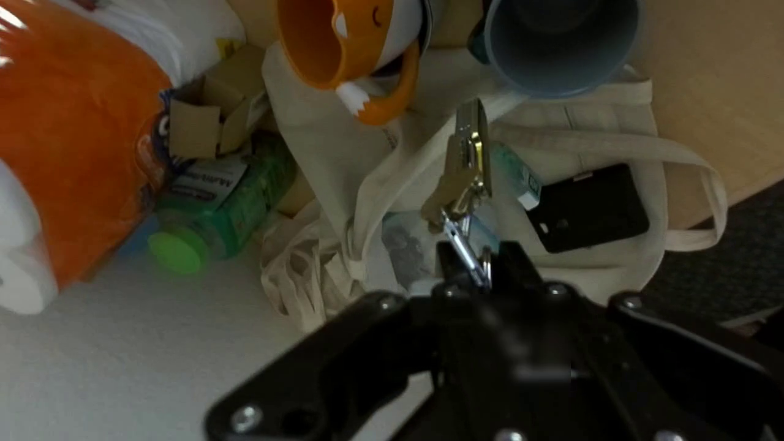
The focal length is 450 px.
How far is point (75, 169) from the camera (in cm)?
33.1
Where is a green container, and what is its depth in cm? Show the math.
Location: (216, 204)
Edges: (189, 168), (252, 232)
Size in pixels = sqrt((252 - 189)**2 + (232 - 168)**2) = 90 px
Physical size ~ 9.7 cm
Depth = focal length * physical size / size in pixels = 450 * 9.7 / 90 = 48.5 cm
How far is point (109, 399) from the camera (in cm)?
52.5
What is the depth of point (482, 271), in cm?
14.9
